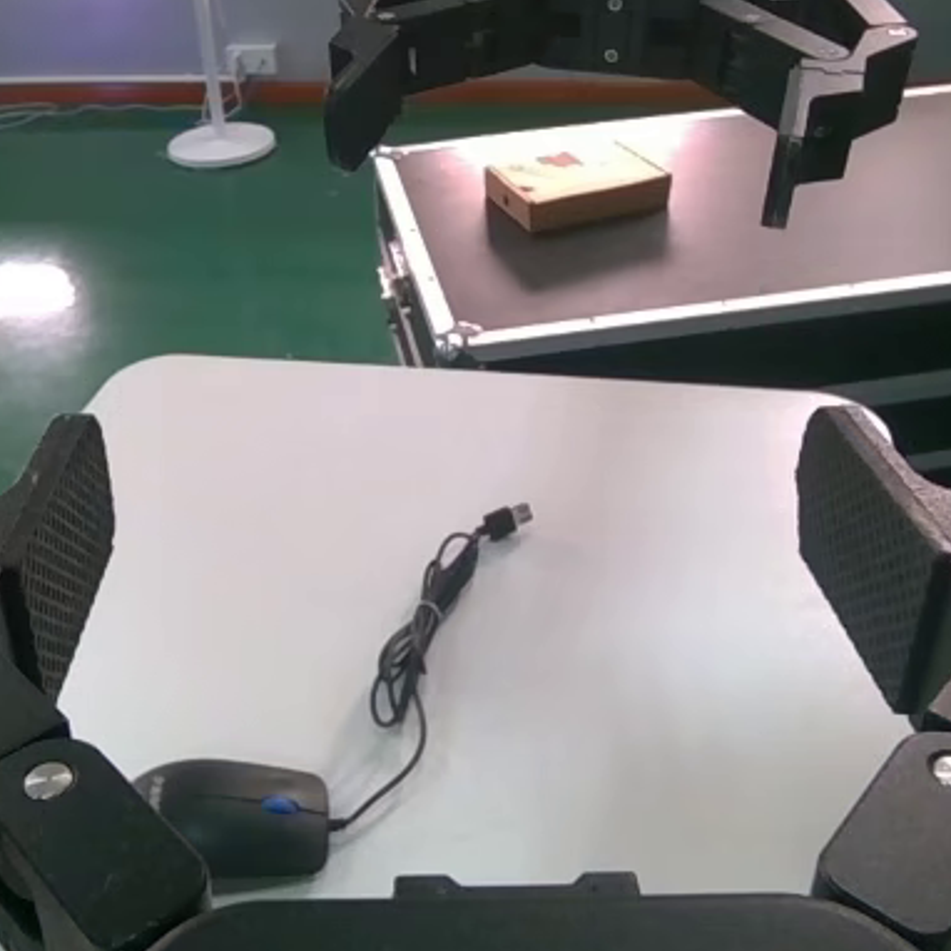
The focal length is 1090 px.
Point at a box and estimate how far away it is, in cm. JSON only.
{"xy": [576, 187], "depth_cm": 159.2}
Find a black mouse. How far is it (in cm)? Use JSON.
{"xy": [275, 837], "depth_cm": 47.5}
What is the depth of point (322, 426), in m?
0.776
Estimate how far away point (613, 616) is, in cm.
60.9
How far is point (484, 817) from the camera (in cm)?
50.5
